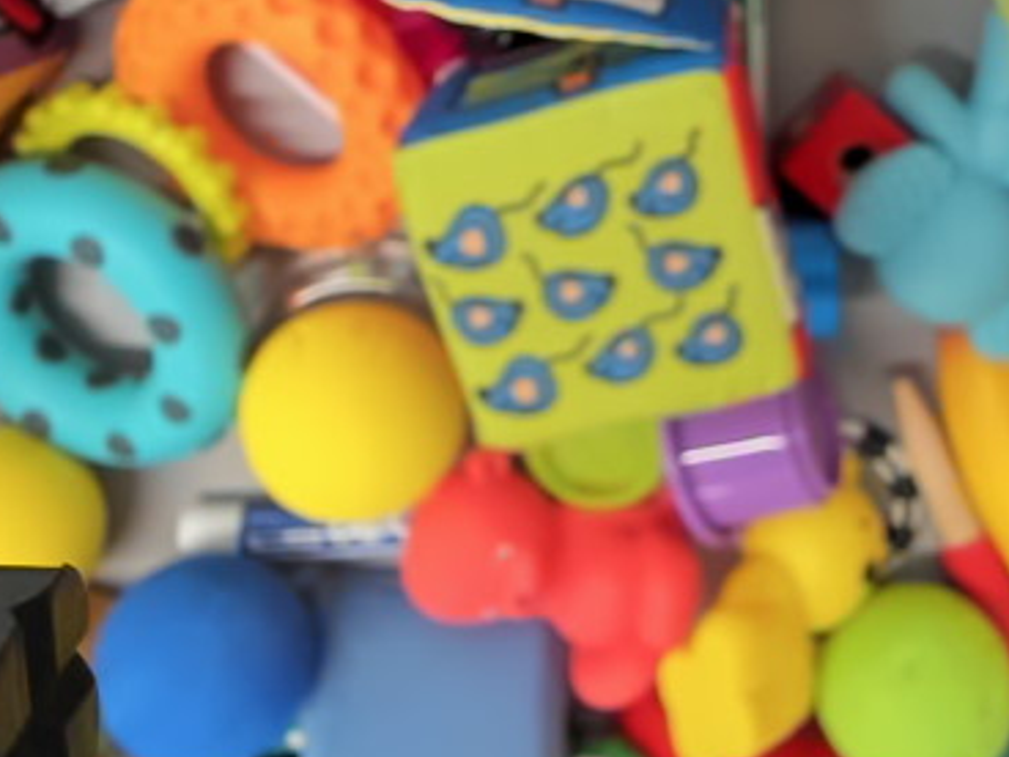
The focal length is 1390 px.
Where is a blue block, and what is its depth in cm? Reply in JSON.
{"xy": [434, 750], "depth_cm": 41.5}
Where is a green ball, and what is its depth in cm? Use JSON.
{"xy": [919, 687], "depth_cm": 40.9}
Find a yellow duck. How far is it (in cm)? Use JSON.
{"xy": [755, 640], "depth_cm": 39.5}
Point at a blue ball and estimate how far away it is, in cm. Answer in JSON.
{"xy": [201, 659], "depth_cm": 39.4}
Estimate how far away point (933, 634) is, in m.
0.416
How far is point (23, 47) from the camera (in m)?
0.365
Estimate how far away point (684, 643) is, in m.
0.402
